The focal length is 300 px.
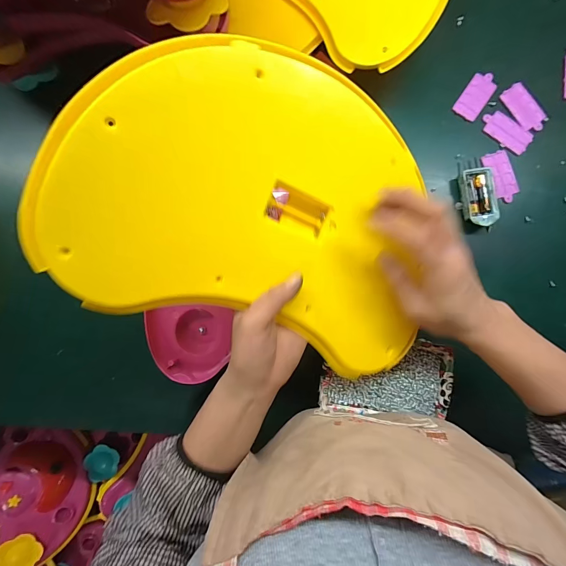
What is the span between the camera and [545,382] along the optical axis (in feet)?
0.872

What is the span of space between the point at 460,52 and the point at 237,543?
0.599 m

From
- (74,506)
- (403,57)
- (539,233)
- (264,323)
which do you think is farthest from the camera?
(74,506)

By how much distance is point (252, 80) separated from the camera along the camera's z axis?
0.734 ft

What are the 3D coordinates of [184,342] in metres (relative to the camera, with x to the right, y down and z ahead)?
(-0.123, 0.075, 0.380)

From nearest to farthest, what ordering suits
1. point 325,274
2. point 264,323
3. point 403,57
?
1. point 264,323
2. point 325,274
3. point 403,57

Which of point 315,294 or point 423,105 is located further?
point 423,105

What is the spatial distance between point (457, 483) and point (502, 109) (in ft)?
1.534

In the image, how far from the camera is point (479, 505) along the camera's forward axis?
174 millimetres

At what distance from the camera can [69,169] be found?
0.637 ft

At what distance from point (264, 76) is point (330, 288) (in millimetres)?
180

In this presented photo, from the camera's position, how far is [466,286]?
0.850ft

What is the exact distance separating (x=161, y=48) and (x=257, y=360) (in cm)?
23.4

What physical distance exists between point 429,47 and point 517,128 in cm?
16.6

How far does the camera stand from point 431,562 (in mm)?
169

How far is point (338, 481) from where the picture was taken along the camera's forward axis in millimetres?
196

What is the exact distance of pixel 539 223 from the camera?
1.326ft

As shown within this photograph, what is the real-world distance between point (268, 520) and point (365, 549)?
5.9 centimetres

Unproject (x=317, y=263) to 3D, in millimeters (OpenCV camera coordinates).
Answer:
(32, -18, 278)

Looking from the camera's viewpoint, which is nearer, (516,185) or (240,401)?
(240,401)

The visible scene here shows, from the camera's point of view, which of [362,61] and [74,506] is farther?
[74,506]

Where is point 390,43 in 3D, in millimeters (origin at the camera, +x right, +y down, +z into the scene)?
(126, -280, 353)

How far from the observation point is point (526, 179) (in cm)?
40.8
